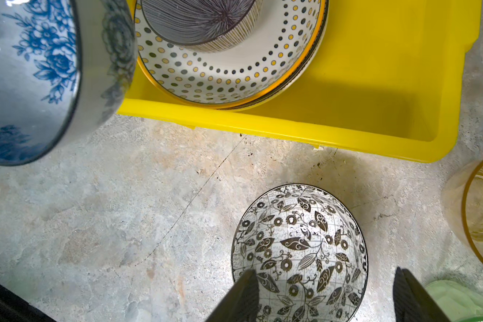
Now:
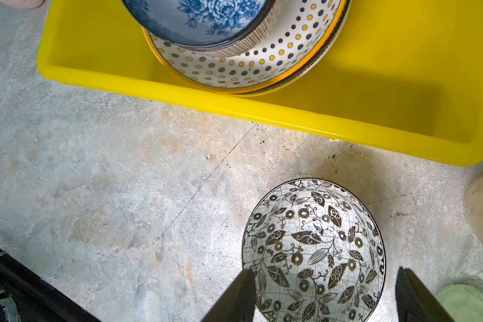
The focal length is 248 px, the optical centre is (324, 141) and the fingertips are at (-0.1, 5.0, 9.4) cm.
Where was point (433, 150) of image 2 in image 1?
[404, 149]
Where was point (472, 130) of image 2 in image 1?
[434, 129]
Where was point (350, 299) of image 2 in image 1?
[338, 299]
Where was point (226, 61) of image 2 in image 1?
[214, 79]
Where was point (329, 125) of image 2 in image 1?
[312, 133]
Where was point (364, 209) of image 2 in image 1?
[346, 210]
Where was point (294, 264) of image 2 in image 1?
[283, 270]
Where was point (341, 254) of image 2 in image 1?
[328, 257]
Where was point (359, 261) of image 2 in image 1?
[345, 262]
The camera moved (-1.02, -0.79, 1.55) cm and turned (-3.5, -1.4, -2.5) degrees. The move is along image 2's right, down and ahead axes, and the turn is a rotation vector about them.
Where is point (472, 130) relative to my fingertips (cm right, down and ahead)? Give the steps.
Same point in image 1: (434, 129)
Lens distortion: small
Without the rotation = (434, 129) rotated by (3.5, 1.4, 2.5) degrees = (443, 119)
Parallax in x = 443 − 472 = -29 px
Pixels from centre = 443 − 324 = 119 px
Depth = (focal length × move right − pixels from centre × move ahead) ÷ parallax = (248 × (-1.02) − 119 × 1.55) ÷ (-29) = (-252.96 − 184.45) ÷ (-29) = -437.41 ÷ (-29) = 15.1 cm
Right of the camera = (x − centre x) × depth ÷ focal length = (472 − 324) × 15.1 ÷ 248 = 9.0 cm
Down from the camera = (y − centre y) × depth ÷ focal length = (130 − 141) × 15.1 ÷ 248 = -0.7 cm
Offset = (right, down, depth) − fingertips = (9.0, -0.7, 15.1) − (-0.1, 5.0, 9.4) = (9.1, -5.7, 5.7) cm
Is that point where the fingertips would close? no
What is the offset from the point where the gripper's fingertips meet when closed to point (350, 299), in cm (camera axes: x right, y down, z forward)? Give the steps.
Same point in image 1: (338, 299)
Lens distortion: small
Without the rotation = (338, 299) rotated by (3.5, 1.4, 2.5) degrees = (337, 279)
Parallax in y = 279 − 299 = -20 px
Pixels from centre = 279 − 141 = 138 px
Depth = (focal length × move down − pixels from centre × move ahead) ÷ parallax = (248 × (-0.79) − 138 × 1.55) ÷ (-20) = (-195.92 − 213.9) ÷ (-20) = -409.82 ÷ (-20) = 20.5 cm
Right of the camera ≈ 2.1 cm
Down from the camera ≈ 12.2 cm
Offset = (right, down, depth) − fingertips = (2.1, 12.2, 20.5) − (-0.1, 5.0, 9.4) = (2.2, 7.2, 11.1) cm
Is that point where the fingertips would close? no
